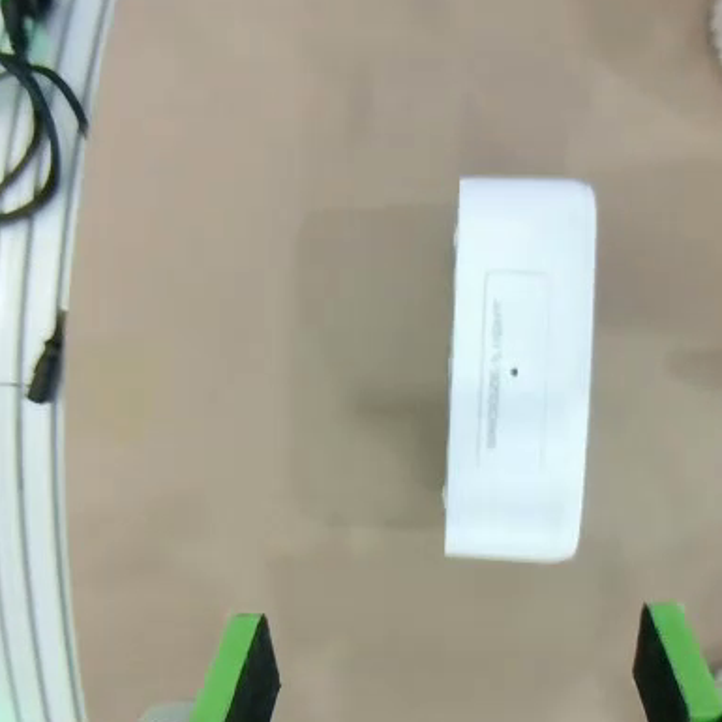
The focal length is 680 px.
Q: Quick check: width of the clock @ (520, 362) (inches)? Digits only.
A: 1.8
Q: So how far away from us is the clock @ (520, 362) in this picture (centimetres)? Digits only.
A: 22.2
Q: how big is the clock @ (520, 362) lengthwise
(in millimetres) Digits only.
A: 132
